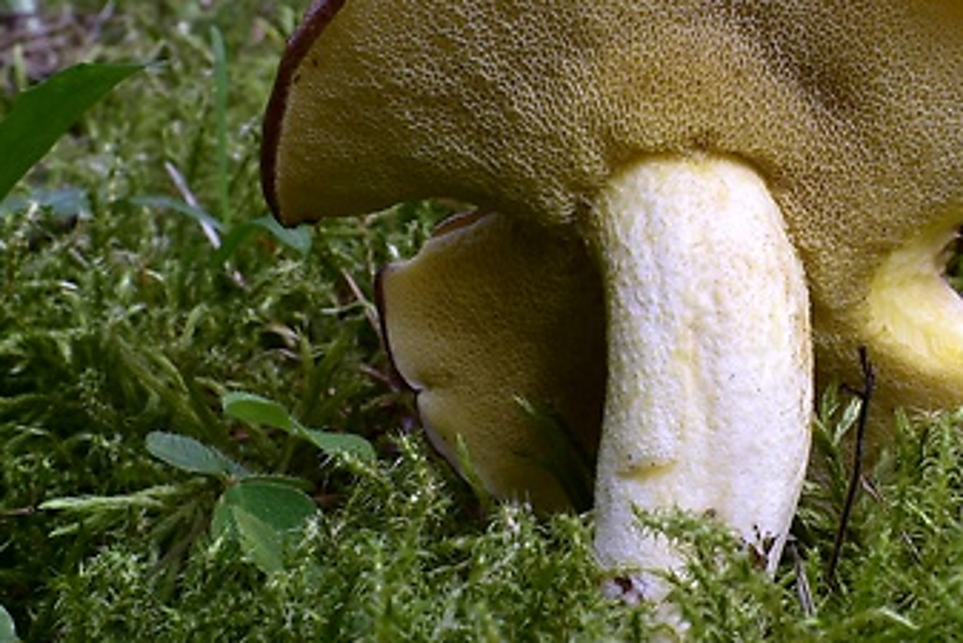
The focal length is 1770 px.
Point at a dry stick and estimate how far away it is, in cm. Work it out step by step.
Position in the image: (855, 464)
Endpoints: (830, 587), (867, 350)
Span in the image = √((867 − 830)² + (587 − 350)²) = 240 px
Actual span ≈ 2.6 cm
Distance from the camera = focal length × actual span / span in the image = 1770 × 2.6 / 240 = 19.2 cm
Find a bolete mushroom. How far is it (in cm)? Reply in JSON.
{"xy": [670, 155], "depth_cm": 20.7}
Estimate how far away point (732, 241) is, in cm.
20.3
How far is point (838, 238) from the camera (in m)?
0.21
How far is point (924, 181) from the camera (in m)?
0.21
